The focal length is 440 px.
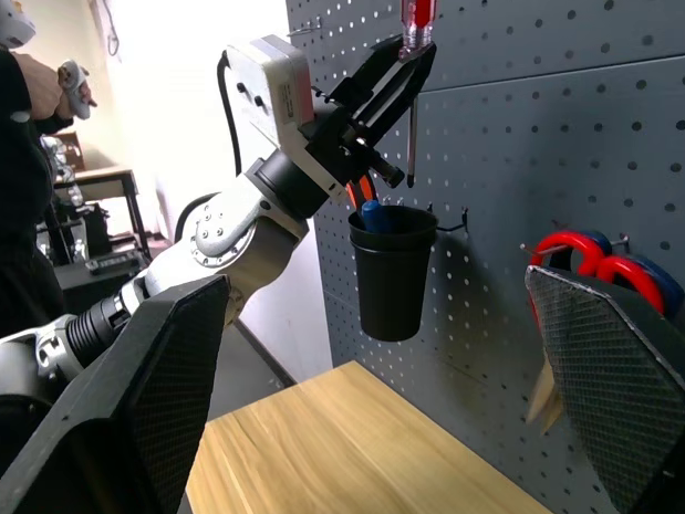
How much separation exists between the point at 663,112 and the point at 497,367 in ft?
0.89

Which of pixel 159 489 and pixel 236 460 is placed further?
pixel 236 460

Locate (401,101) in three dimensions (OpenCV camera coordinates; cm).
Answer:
(3.8, -10.2, 28.6)

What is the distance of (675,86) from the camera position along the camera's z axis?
24.7 cm

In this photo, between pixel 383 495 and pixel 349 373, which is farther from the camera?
pixel 349 373

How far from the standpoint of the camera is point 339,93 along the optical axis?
0.917 ft

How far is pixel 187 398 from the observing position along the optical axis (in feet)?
0.24

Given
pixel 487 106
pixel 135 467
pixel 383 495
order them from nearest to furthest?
pixel 135 467, pixel 487 106, pixel 383 495

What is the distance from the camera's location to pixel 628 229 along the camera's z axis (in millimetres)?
292

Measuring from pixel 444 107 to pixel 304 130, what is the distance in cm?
19.6

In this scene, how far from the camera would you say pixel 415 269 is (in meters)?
0.39

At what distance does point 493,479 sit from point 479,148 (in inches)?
13.80

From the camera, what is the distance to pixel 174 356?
7.1 centimetres

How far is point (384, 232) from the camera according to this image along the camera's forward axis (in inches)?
14.92

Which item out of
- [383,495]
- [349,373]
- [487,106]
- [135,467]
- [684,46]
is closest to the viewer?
[135,467]

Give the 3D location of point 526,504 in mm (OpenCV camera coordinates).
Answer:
(185, 249, 433)

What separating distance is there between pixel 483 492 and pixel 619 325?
45.8 cm

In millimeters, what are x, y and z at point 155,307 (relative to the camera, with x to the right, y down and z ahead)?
(-33, 9, 77)

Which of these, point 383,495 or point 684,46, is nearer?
point 684,46

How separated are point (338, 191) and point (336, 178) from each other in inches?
0.40

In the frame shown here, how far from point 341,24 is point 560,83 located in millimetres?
300

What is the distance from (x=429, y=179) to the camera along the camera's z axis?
1.450ft

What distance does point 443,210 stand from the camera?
1.438ft
